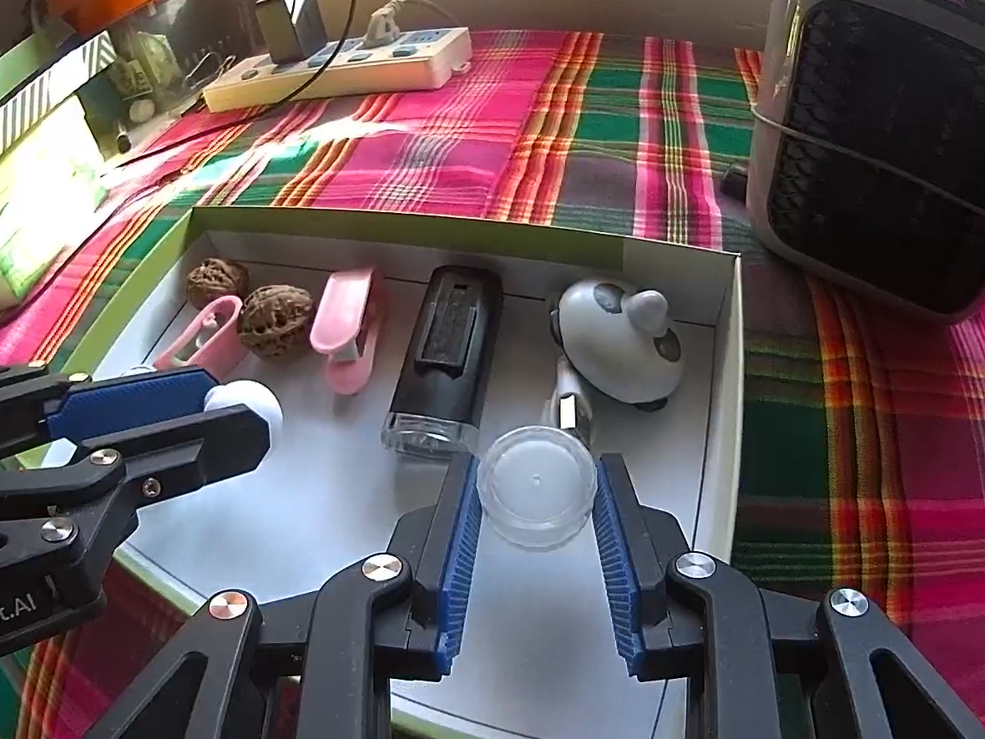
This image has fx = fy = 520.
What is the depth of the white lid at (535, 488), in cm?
11.8
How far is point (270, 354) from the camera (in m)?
0.172
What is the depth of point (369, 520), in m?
0.143
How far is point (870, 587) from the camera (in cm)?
11.4
